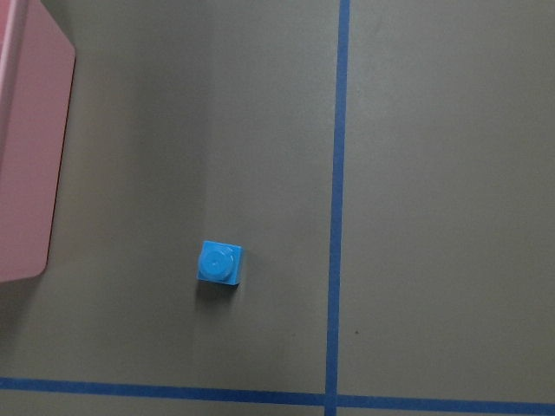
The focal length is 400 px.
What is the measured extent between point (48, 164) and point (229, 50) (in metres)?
0.195

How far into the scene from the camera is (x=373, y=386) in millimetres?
343

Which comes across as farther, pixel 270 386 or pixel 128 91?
pixel 128 91

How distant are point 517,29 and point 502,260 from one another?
0.227 meters

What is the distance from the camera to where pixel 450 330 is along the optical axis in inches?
13.73

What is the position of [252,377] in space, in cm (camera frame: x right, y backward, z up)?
(-2.2, -34.5, -14.7)

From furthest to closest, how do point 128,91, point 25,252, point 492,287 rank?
point 128,91 → point 492,287 → point 25,252

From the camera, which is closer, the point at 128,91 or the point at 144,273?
the point at 144,273

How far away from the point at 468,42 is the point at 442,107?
0.073 metres

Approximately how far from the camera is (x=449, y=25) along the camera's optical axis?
392 millimetres

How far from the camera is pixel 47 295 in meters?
0.356

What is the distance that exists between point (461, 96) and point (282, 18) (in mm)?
189

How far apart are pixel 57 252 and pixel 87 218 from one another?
39mm

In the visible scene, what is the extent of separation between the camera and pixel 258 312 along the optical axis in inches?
13.88

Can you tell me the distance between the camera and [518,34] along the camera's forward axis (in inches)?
15.34

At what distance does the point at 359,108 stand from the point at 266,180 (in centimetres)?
11.2

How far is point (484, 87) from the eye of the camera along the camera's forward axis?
381 millimetres

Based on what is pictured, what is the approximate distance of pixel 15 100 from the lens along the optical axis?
11.59 inches

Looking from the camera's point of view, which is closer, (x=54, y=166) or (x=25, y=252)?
(x=25, y=252)

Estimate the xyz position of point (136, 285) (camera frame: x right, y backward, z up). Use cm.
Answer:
(-12.6, -35.7, -7.0)

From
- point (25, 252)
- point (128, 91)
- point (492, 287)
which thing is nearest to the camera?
point (25, 252)

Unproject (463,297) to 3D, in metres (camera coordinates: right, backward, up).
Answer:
(0.163, -0.353, -0.080)

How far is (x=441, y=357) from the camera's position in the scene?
34.6cm
